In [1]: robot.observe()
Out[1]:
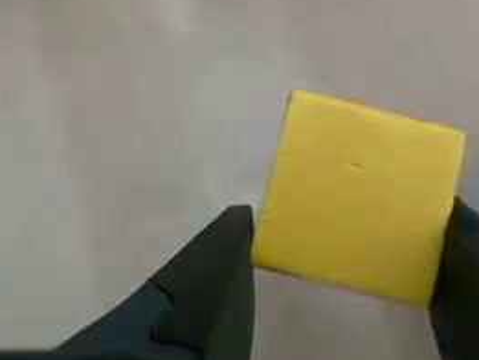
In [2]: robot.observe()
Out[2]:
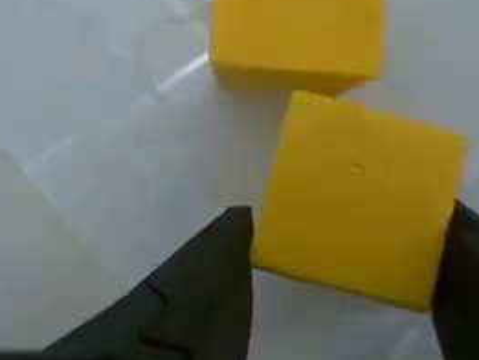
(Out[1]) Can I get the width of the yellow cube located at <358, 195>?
about 29 mm

